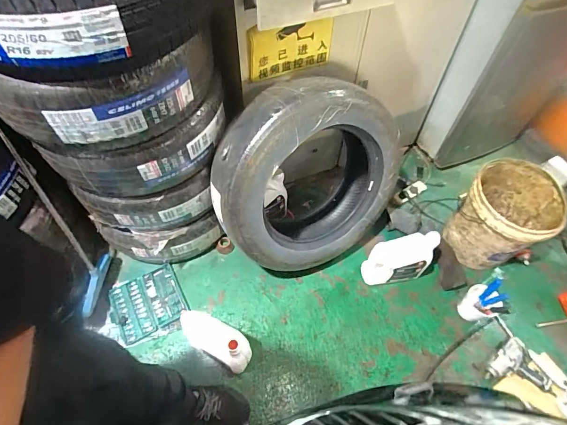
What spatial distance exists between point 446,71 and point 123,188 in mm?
1321

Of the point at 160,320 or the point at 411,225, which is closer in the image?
the point at 160,320

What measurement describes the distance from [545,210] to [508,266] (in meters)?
0.283

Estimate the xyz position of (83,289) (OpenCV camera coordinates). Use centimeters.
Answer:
(-78.0, 30.2, 138.0)

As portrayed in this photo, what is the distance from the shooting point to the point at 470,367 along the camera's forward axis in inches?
50.18

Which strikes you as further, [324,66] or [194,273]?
[194,273]

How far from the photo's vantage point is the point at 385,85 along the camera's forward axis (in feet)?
5.204

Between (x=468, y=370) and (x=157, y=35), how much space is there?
1.410 m

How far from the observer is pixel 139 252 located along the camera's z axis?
4.560 feet

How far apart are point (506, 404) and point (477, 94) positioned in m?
1.213

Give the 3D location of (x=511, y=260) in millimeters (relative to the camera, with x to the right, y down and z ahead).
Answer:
(931, 196, 1466)

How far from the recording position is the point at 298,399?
49.37 inches

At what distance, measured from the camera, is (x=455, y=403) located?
70.8 centimetres

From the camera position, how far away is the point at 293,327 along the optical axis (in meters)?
1.386

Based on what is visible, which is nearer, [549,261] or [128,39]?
[128,39]

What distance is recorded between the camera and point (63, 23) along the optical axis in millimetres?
617

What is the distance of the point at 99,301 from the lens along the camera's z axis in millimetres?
1389

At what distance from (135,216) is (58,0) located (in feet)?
2.335

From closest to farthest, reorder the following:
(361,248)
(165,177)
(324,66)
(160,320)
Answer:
1. (165,177)
2. (324,66)
3. (160,320)
4. (361,248)

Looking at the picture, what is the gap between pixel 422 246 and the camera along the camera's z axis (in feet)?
4.200

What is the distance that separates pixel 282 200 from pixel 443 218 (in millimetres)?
740

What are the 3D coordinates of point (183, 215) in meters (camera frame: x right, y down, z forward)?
(-0.354, 0.012, 1.260)

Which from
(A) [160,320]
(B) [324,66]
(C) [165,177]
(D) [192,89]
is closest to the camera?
(D) [192,89]
